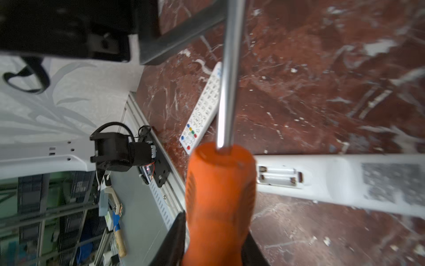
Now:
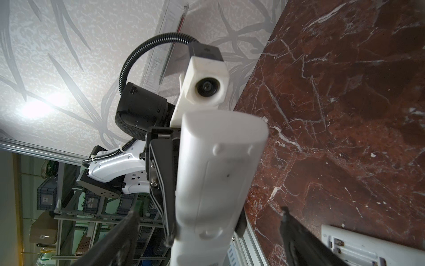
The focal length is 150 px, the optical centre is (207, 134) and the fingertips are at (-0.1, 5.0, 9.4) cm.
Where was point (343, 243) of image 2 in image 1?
[266, 168]
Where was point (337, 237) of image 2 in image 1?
[261, 165]
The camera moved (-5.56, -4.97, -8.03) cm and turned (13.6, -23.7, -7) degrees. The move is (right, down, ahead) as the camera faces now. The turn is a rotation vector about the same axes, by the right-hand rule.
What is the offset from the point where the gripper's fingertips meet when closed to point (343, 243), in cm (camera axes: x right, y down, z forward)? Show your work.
Same point in image 1: (266, 168)
Lens distortion: small
Without the rotation = (266, 168) rotated by (-13.6, 23.7, 7) degrees = (362, 244)
Shift in x = 362 − 343 = 19 px
Pixels from centre = 362 − 207 = 155 px
Depth = (focal length × move right − pixels from centre × move ahead) / shift = (150 × (-5.56) − 155 × (-8.03)) / 19 = (-834 − (-1244.65)) / 19 = 410.65 / 19 = 21.6 cm
Right of the camera ≈ 19.8 cm
Down from the camera ≈ 14.7 cm
From the fingertips = (right, down, depth) − fingertips = (19.8, 14.7, 21.6) − (-0.1, 5.0, 9.4) = (19.9, 9.7, 12.2) cm
Between the fingers? no
